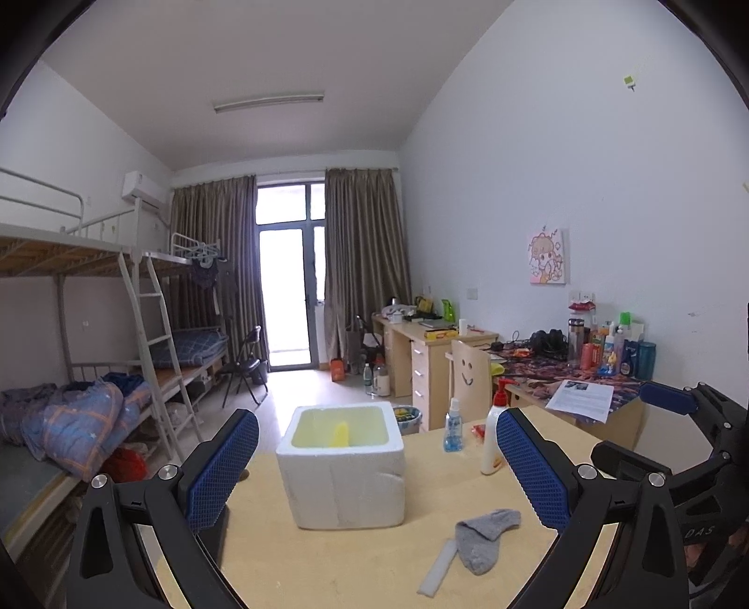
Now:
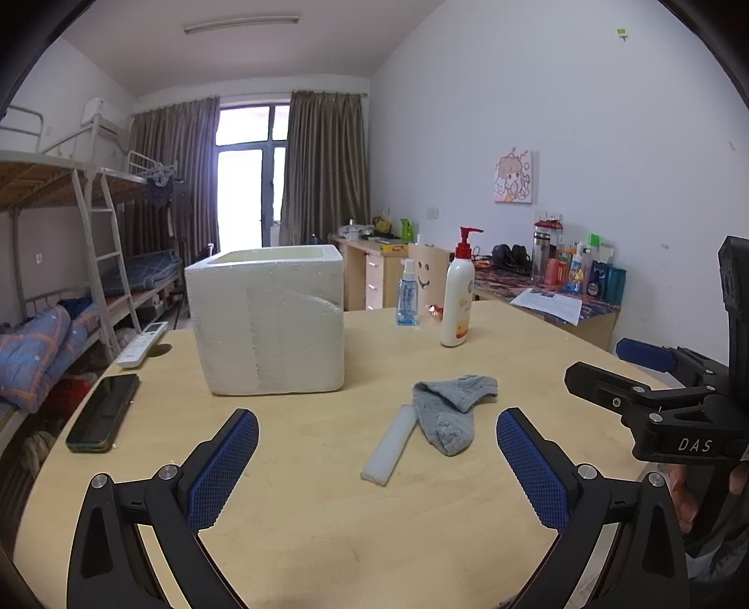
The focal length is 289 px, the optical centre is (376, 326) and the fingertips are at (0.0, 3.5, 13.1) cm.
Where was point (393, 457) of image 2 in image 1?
[439, 578]
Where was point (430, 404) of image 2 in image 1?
[468, 537]
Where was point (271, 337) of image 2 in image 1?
[346, 495]
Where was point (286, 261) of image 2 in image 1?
[360, 451]
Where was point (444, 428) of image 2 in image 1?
[475, 559]
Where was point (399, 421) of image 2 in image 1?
[444, 552]
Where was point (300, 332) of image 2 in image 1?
[369, 492]
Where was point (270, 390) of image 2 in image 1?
[346, 527]
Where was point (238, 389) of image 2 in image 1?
[320, 526]
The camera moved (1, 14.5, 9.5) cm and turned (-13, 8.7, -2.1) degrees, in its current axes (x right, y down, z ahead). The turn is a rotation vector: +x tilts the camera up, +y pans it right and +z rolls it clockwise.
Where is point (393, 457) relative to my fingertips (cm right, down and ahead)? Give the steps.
Match in image 1: (439, 578)
Lens distortion: too large to triangulate
Estimated depth ≈ 24.1 cm
Right of the camera ≈ 1.5 cm
Down from the camera ≈ 11.7 cm
Offset = (right, down, depth) - fingertips = (1.5, 11.7, 24.1) - (0.0, 3.5, 13.1) = (1.5, 8.2, 11.0) cm
Would the fingertips close on that exact spot? no
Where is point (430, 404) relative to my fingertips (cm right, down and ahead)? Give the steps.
Match in image 1: (468, 537)
Lens distortion: too large to triangulate
Estimated depth ≈ 30.8 cm
Right of the camera ≈ 5.9 cm
Down from the camera ≈ 8.6 cm
Offset = (right, down, depth) - fingertips = (5.9, 8.6, 30.8) - (0.0, 3.5, 13.1) = (5.9, 5.1, 17.7) cm
Would the fingertips close on that exact spot? no
